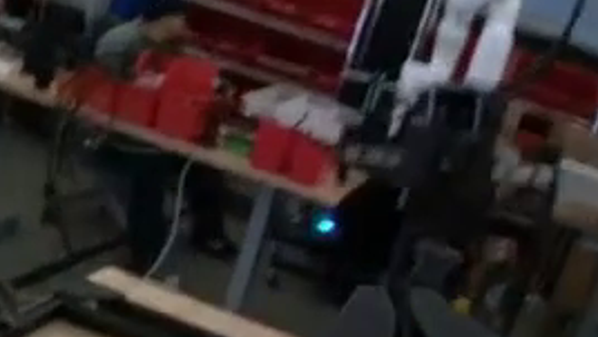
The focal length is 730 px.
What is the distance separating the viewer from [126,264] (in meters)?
3.30

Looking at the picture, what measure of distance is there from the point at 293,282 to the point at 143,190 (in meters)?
0.96

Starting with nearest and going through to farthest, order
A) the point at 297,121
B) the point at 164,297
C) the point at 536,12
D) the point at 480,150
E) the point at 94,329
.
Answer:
the point at 480,150
the point at 94,329
the point at 164,297
the point at 297,121
the point at 536,12

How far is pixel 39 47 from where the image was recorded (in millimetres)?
2738

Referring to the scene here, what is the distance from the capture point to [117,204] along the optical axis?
10.950 feet

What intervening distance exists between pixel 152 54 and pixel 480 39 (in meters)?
1.11

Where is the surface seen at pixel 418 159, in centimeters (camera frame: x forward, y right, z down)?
(57.8, 9.6, -0.7)

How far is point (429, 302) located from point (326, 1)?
175.15 inches

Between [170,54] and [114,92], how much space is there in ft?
0.75

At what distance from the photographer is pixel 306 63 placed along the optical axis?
4442 mm

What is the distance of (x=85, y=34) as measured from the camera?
290.8 centimetres

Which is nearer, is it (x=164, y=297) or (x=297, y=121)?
(x=164, y=297)

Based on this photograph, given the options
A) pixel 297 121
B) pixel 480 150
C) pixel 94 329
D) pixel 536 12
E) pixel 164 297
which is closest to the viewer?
pixel 480 150

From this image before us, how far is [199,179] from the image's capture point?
3054mm

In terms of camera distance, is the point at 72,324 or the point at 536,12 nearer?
the point at 72,324

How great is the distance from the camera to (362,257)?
3.53 meters

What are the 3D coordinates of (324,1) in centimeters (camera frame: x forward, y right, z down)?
(442.7, 16.2, -100.9)

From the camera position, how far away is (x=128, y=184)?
317.1cm

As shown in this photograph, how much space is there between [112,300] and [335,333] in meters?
0.83

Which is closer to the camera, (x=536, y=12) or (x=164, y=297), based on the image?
(x=164, y=297)

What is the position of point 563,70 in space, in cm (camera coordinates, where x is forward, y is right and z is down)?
(413.1, 153.7, -56.9)

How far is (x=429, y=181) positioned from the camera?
0.57 meters

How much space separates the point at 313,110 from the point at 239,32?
87.05 inches
